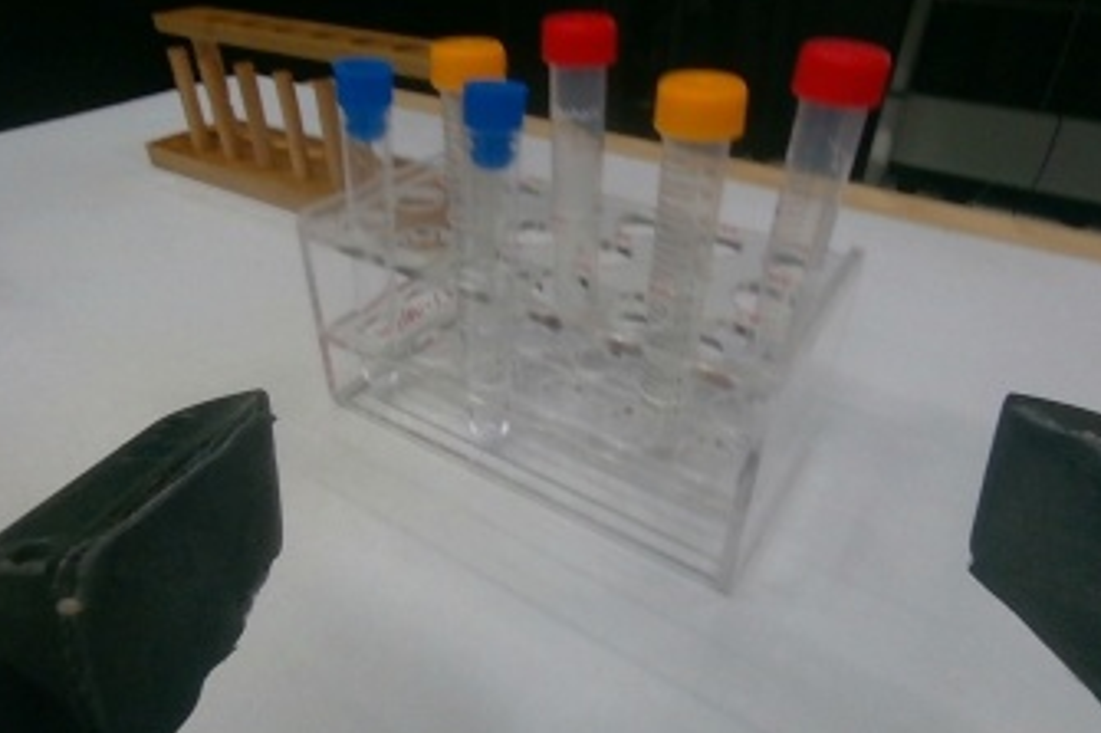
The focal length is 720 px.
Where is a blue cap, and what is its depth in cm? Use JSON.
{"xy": [359, 73], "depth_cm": 19.2}
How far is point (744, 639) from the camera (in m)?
0.18
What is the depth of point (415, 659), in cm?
17.8
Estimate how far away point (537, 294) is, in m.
0.19
